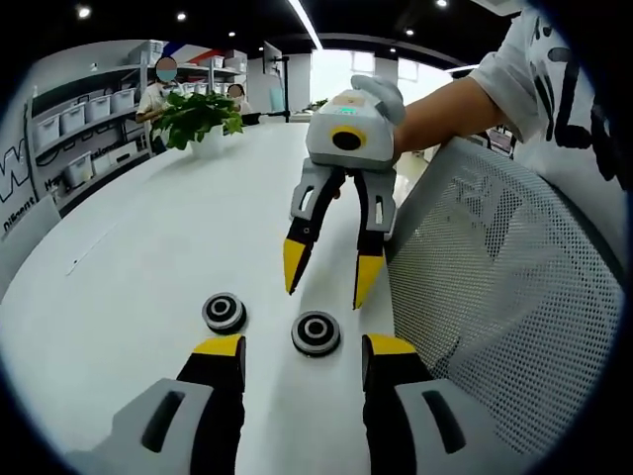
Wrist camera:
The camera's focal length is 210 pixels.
Query: Estimate the distance that separates point (286, 65) and point (384, 83). I need it in mm. Return JSON.
Result: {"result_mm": 2203}
Query: Identify whichever of point (384, 83) and point (199, 207) lies farther from the camera. Return JSON.
Result: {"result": "point (199, 207)"}
Query: How much distance separates the camera from point (340, 139)? I need it in mm. Return JSON.
Result: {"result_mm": 149}
Query: What's the 3D distance point (252, 380) to point (270, 94)? I need it in mm. Return JSON.
Result: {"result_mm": 2165}
Query: Estimate how far from the lens point (270, 94) is. I need it in mm. Return JSON.
Result: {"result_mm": 1629}
Query: Estimate the camera's range to point (252, 380). I need it in mm. Return JSON.
Result: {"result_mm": 147}
Query: What's the depth of point (461, 109) in this frame? I need it in mm. Return JSON.
Result: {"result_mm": 193}
